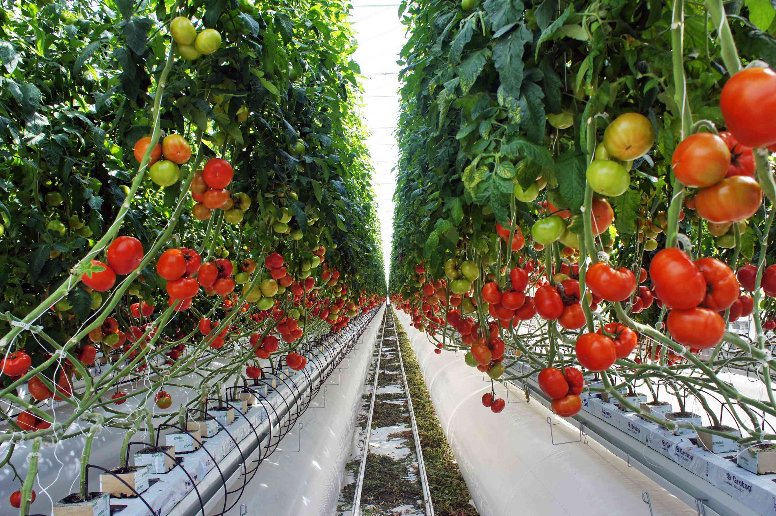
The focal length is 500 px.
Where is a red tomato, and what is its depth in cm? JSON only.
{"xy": [729, 200], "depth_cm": 62.4}
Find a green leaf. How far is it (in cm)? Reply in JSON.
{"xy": [510, 60], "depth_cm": 86.4}
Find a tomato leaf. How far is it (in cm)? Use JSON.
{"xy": [571, 180], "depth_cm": 81.3}
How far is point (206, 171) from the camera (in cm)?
103.3
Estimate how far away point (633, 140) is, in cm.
71.4
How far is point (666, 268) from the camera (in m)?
0.639
